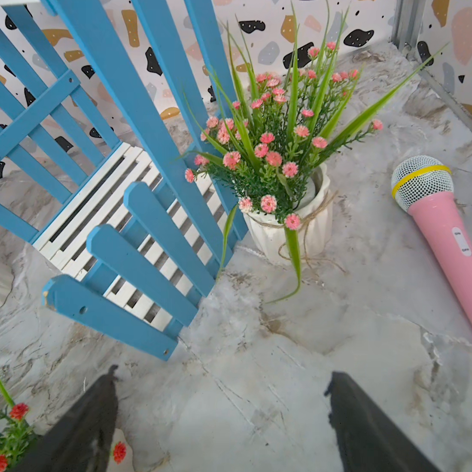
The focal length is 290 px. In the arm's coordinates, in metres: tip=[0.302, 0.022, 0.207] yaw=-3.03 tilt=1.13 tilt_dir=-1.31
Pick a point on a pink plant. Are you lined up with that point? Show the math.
Pink plant: pixel (268, 202)
Where the gripper would land if lowered vertically: (293, 430)
Error right in the picture: about 0.015 m (as if seen from straight overhead; perspective puts the point's pixel left of the landing spot)
Error up in the picture: about 0.110 m
Picture right, in the arm's axes = (cos(yaw), sin(yaw)) = (cos(-3.03), sin(-3.03)) = (-0.994, -0.111)
Picture up, in the arm's axes = (-sin(yaw), cos(yaw)) = (0.111, -0.994)
Move = error right * picture right + error up * picture up = 0.015 * (-0.994, -0.111) + 0.110 * (0.111, -0.994) = (-0.003, -0.111) m
Goal = tip + move = (0.302, 0.022) + (-0.003, -0.111) = (0.299, -0.089) m
Length of the move = sqrt((-0.003)^2 + (-0.111)^2) = 0.111 m
Lined up (within 0.02 m)? 0.111 >= 0.02, so no
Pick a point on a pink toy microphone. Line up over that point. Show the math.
Pink toy microphone: pixel (420, 182)
Where the gripper would land if lowered vertically: (293, 430)
Error right in the picture: about 0.148 m
Error up in the picture: about 0.177 m
Picture right, in the arm's axes = (cos(yaw), sin(yaw)) = (cos(-3.03), sin(-3.03)) = (-0.994, -0.111)
Picture up, in the arm's axes = (-sin(yaw), cos(yaw)) = (0.111, -0.994)
Move = error right * picture right + error up * picture up = 0.148 * (-0.994, -0.111) + 0.177 * (0.111, -0.994) = (-0.127, -0.192) m
Goal = tip + move = (0.302, 0.022) + (-0.127, -0.192) = (0.175, -0.170) m
Length of the move = sqrt((-0.127)^2 + (-0.192)^2) = 0.230 m
Lined up before the move (within 0.02 m)? 0.230 >= 0.02, so no
